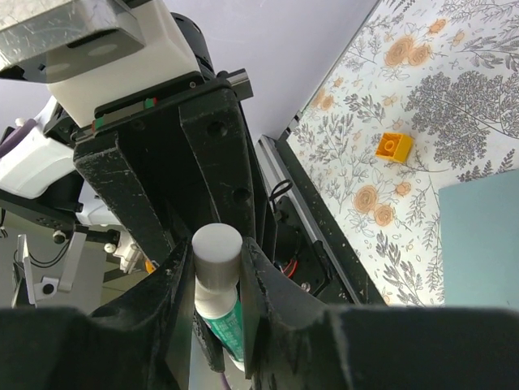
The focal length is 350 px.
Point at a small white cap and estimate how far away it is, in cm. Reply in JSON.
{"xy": [217, 240], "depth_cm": 13.4}
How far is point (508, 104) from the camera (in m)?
0.345
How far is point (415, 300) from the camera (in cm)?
37.0
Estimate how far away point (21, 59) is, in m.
0.100
